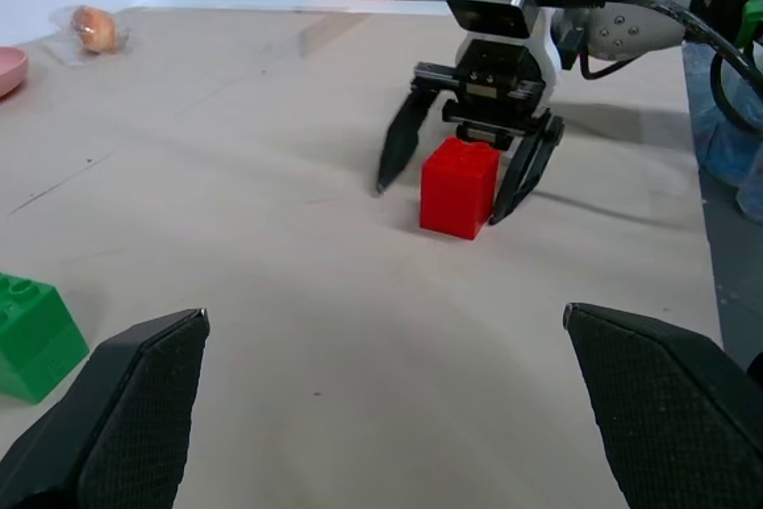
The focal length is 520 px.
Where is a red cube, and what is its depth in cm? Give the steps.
Location: (458, 187)
Endpoints: (449, 234), (465, 140)
Apparent size = √((465 - 449)² + (234 - 140)²) = 95 px
Real size ≈ 4.8 cm
Depth = focal length × real size / apparent size = 520 × 4.8 / 95 = 26.3 cm
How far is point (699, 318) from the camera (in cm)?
21.7
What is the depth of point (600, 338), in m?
0.090
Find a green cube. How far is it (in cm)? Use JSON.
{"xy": [1, 336], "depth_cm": 18.6}
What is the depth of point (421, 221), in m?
0.278
